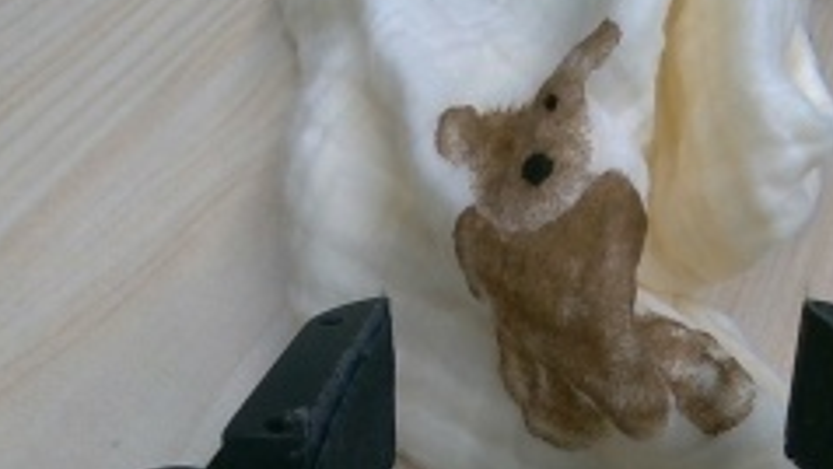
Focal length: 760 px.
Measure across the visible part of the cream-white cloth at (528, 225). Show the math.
True span ≈ 9.9 cm
Opposite edges: (285, 225), (799, 225)
Span in the image = 799 - 285 = 514 px
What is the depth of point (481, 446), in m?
0.137
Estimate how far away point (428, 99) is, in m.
0.143
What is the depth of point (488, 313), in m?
0.132
